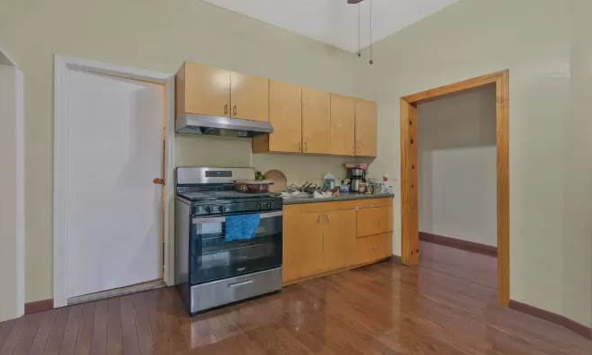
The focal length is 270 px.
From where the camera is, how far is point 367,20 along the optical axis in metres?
3.15

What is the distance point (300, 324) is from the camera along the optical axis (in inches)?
80.7

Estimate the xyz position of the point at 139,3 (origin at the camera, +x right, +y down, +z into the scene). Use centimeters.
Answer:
(-145, -163, 246)

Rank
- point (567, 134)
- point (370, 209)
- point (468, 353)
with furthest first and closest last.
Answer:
point (370, 209)
point (567, 134)
point (468, 353)

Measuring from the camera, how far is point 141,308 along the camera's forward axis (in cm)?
224

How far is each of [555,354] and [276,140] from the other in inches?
104

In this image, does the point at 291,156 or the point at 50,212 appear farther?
the point at 291,156

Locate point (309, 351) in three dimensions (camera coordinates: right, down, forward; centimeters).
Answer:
(9, 111, 174)

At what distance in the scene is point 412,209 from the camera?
340 cm

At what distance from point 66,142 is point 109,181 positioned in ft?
1.49

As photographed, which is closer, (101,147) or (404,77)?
(101,147)

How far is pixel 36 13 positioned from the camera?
2.08 metres

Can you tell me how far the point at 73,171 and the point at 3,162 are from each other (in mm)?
426

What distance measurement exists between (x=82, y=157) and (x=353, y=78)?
3436 millimetres

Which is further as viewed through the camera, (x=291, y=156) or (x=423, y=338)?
(x=291, y=156)

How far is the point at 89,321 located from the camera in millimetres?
2043

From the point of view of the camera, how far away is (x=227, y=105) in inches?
101

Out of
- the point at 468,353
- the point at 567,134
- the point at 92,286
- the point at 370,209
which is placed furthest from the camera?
the point at 370,209

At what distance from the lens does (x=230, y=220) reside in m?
2.26

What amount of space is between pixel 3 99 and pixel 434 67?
390cm

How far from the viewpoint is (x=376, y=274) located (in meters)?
3.07

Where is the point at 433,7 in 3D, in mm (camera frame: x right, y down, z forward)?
(1491, -1849, 2884)

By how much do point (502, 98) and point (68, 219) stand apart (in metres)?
3.94
